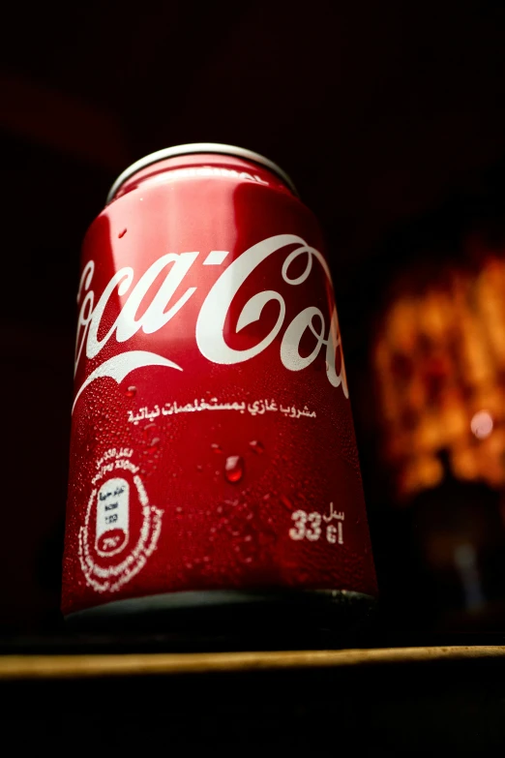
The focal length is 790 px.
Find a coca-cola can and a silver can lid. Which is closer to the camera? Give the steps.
Coca-cola can: pixel (209, 403), depth ≈ 18.1 cm
Silver can lid: pixel (199, 150), depth ≈ 23.1 cm
Comparison: 18.1 < 23.1
Closer to the camera: coca-cola can
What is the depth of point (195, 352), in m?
0.187
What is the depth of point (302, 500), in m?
0.178
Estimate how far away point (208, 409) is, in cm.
18.0
